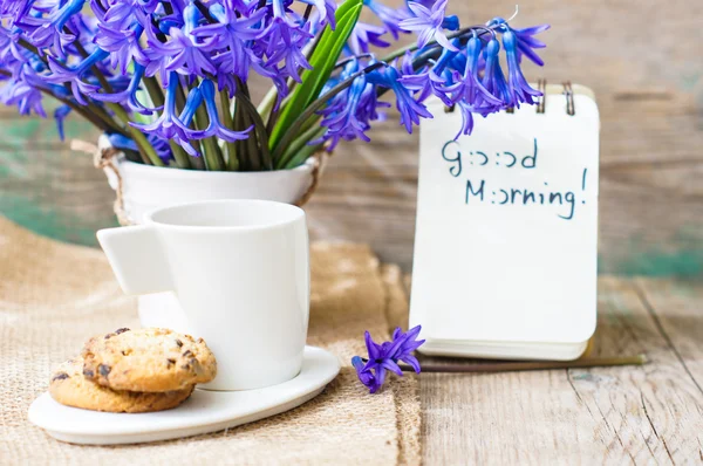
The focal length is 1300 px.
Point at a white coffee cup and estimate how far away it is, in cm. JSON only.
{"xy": [226, 280], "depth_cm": 61.3}
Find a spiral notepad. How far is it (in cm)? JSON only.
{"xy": [509, 231], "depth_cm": 71.3}
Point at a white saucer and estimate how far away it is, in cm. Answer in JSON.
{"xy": [189, 412], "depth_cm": 60.1}
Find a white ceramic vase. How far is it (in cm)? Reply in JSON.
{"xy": [195, 189], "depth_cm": 69.2}
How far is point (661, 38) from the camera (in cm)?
90.3
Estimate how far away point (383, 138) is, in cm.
94.4
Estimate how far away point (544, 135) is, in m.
0.715
